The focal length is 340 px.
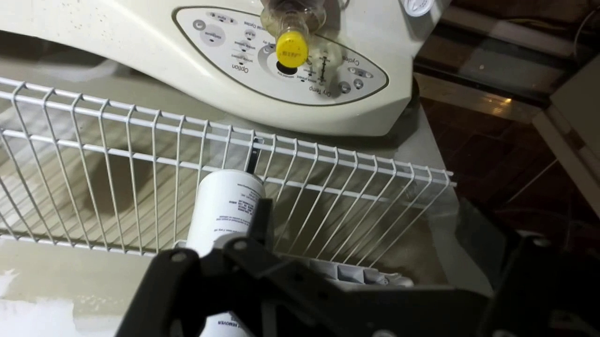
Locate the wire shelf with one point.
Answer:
(323, 187)

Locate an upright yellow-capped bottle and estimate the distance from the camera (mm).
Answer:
[292,47], 360 mm

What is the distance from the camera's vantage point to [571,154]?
148.3 cm

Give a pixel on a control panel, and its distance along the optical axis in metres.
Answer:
[258, 74], 0.525 metres

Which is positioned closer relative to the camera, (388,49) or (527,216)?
(388,49)

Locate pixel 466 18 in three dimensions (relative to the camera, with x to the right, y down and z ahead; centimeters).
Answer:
(69.8, -64.9, 146.2)

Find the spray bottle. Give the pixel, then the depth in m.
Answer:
[228,206], 0.363 m

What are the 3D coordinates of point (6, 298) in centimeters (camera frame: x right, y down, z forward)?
(-42.0, 18.3, 49.0)

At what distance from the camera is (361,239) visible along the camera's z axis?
738 millimetres

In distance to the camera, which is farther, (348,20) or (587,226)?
(587,226)

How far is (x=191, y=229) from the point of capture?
1.224ft

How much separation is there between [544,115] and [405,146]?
43.66 inches

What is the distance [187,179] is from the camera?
67.4 centimetres

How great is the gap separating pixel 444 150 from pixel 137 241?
5.477 ft

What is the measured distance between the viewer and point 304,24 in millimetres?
390

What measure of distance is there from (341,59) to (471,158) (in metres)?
1.60

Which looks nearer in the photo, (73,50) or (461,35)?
(73,50)

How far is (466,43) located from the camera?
4.914 feet

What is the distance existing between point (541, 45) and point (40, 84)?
73.64 inches

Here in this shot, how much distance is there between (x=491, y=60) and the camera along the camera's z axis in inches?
60.68

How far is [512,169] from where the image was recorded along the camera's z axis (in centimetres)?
196.6
